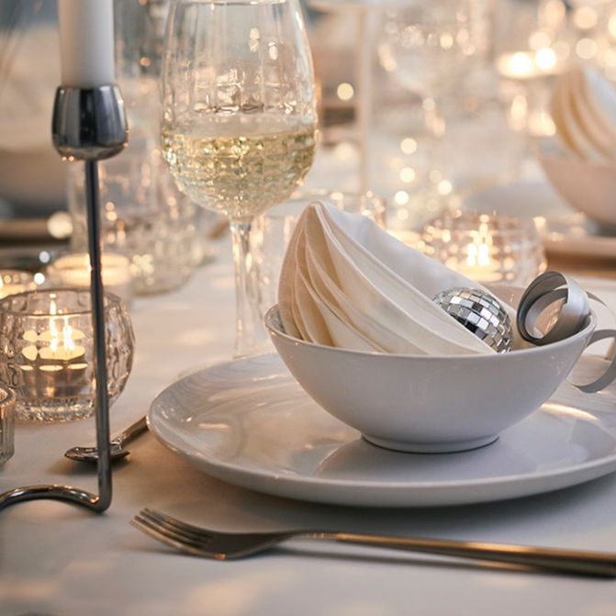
The fork has a depth from the camera of 40.4 inches.
